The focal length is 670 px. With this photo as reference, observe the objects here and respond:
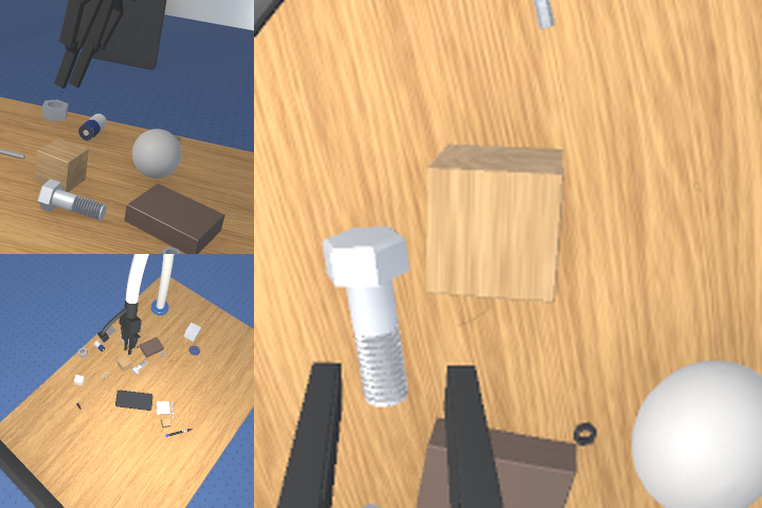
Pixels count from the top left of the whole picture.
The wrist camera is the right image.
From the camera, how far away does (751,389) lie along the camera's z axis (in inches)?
9.81

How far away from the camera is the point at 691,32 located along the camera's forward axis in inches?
9.74

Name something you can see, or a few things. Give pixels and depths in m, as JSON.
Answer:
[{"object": "cube", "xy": [493, 221], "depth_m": 0.230}, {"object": "nut", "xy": [583, 428], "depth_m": 0.304}, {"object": "bolt", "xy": [372, 304], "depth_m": 0.268}, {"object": "box", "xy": [523, 488], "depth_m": 0.295}, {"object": "ball", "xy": [709, 440], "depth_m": 0.239}]

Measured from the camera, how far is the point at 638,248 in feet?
0.91

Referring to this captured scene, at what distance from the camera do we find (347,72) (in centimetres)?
26.2
